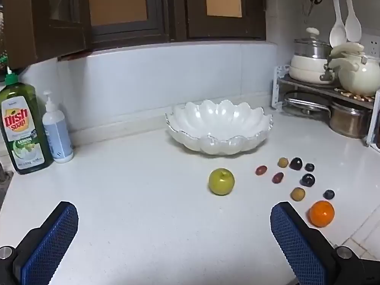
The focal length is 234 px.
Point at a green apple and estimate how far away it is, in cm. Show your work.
Position in the image: (221, 181)
Opposite edges: (215, 194), (227, 169)
Apparent span = sqrt((227 - 215)**2 + (194 - 169)**2) = 28 px
Real span ~ 5.0 cm
Distance from the camera = focal length * real span / apparent span = 234 * 5.0 / 28 = 41.8 cm
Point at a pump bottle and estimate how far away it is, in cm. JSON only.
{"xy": [57, 129], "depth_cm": 52.0}
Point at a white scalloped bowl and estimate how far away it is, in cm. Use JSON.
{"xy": [218, 126], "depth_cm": 69.3}
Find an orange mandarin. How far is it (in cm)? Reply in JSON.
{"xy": [321, 213], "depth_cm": 30.3}
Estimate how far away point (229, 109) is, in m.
0.711
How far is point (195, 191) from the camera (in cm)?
43.5
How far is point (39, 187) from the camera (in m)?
0.460
